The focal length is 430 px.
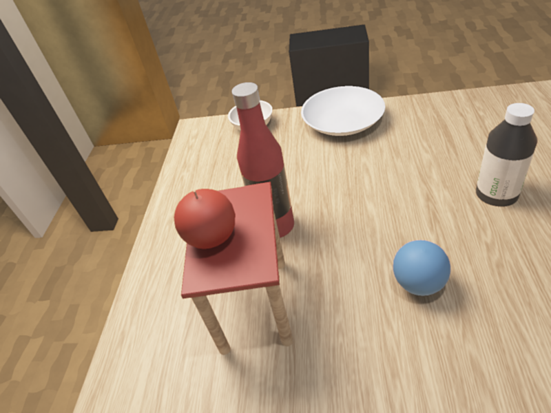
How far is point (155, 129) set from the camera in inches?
86.61

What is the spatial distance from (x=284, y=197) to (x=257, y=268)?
0.188 metres

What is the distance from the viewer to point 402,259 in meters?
0.507

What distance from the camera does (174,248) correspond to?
653 mm

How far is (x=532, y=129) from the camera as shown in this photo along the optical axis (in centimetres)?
54.4

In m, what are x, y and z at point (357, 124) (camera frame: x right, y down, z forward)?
(0.153, -0.153, 0.801)

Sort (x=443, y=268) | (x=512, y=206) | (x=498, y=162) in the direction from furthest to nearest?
(x=512, y=206)
(x=498, y=162)
(x=443, y=268)

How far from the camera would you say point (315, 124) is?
31.83 inches

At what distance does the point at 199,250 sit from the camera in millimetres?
451

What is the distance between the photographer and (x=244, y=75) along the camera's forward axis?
2.615 metres

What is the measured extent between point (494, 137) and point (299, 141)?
33.9 cm

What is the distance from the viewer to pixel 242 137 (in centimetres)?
53.1

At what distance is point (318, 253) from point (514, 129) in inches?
11.68

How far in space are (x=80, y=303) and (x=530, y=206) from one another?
1.477m

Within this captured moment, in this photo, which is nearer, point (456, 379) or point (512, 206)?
point (456, 379)

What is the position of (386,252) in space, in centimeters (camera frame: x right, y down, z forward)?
(15.2, 6.3, 58.8)

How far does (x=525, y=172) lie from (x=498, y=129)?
0.073 meters

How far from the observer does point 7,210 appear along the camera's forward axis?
201.8 cm

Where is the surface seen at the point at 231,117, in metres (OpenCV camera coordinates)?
(-0.087, -0.175, 0.843)

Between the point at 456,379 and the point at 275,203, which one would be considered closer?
the point at 456,379

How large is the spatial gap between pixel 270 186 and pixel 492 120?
0.476 meters

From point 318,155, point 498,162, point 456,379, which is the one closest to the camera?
point 456,379
